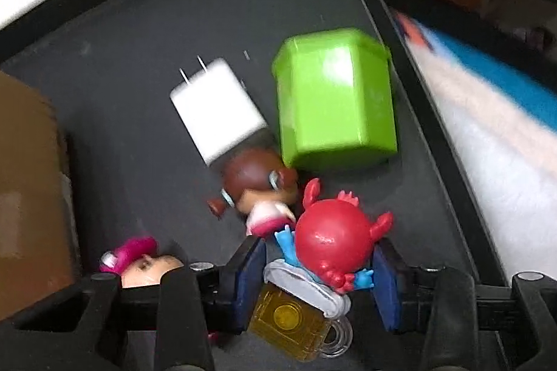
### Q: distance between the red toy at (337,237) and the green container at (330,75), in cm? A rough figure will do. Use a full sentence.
In the real scene, the red toy at (337,237) and the green container at (330,75) are separated by 8 cm, point to point.

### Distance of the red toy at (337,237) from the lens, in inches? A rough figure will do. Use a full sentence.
The camera is separated from the red toy at (337,237) by 5 in.

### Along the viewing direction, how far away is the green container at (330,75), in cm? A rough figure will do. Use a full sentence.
The distance from the camera to the green container at (330,75) is 19 cm.

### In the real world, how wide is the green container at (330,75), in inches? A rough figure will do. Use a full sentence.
Side to side, the width of the green container at (330,75) is about 2 in.

